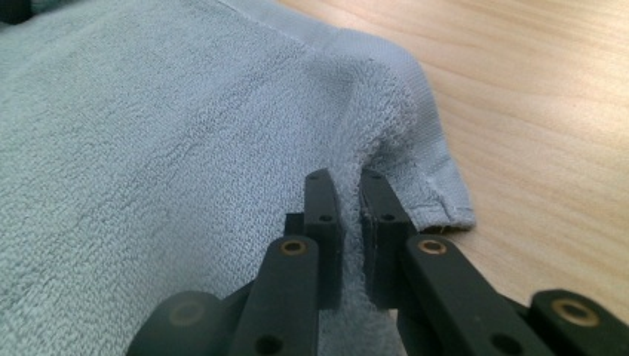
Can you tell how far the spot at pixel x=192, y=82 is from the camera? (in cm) 15.2
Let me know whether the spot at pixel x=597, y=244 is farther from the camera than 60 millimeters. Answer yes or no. yes
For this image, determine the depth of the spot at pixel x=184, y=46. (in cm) 16.9
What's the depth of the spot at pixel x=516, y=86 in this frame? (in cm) 13.9
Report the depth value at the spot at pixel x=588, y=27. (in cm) 15.2
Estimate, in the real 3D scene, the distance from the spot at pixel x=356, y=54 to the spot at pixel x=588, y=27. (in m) 0.119
